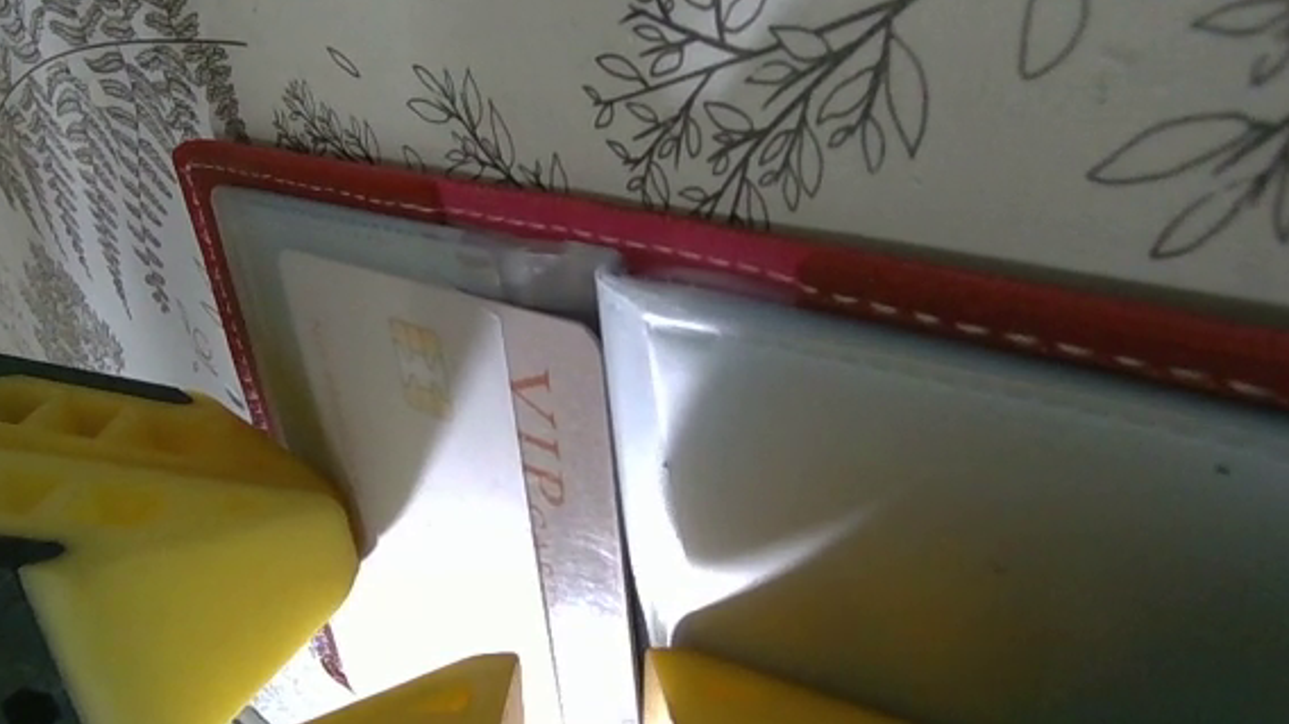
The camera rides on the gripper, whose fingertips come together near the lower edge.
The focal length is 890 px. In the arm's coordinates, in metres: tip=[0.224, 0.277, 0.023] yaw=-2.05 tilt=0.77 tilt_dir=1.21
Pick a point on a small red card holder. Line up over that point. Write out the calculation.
Small red card holder: at (1140, 339)
Where the gripper would land: (633, 650)
Offset right in the image ≈ 0.035 m
Offset up in the image ≈ 0.051 m
Image right, in the arm's axes = (cos(yaw), sin(yaw)) = (cos(-2.05), sin(-2.05)) = (-0.461, -0.887)
Image up, in the arm's axes = (-sin(yaw), cos(yaw)) = (0.887, -0.461)
Move = offset right × image right + offset up × image up = 0.035 × (-0.461, -0.887) + 0.051 × (0.887, -0.461) = (0.029, -0.055) m
Target = tip + move = (0.224, 0.277) + (0.029, -0.055) = (0.253, 0.222) m
Distance to move = √(0.029² + (-0.055)²) = 0.062 m
Lined up before moving (within 0.02 m)? 0.062 ≥ 0.02, so no
